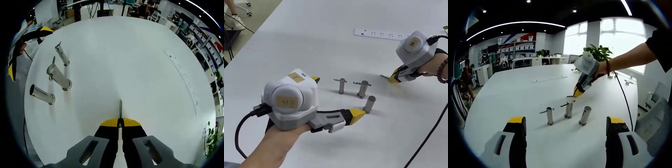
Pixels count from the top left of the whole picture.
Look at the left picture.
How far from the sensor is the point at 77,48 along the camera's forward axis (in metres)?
0.186

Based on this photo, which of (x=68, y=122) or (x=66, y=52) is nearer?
(x=68, y=122)

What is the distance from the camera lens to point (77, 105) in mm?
126

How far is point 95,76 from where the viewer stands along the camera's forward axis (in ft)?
0.506

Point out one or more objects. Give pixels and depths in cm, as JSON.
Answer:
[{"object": "cotter pin", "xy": [120, 108], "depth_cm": 13.3}, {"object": "pins", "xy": [59, 77], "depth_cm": 9.6}]

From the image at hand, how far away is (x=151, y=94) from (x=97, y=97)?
0.379ft

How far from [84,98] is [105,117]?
2.09 inches

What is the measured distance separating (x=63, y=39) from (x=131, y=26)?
34.3 cm

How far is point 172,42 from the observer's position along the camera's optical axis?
0.312 metres

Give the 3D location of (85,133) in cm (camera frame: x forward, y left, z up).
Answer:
(10.7, 5.7, -8.9)

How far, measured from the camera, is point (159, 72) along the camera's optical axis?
18.1 centimetres

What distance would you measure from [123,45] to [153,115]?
0.207 m

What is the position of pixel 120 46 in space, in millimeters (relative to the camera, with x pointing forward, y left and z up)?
(204, -13, 118)

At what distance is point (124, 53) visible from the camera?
193mm

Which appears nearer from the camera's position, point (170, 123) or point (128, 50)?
point (170, 123)

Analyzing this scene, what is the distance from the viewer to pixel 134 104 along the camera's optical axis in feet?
0.458

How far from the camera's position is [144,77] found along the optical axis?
167mm
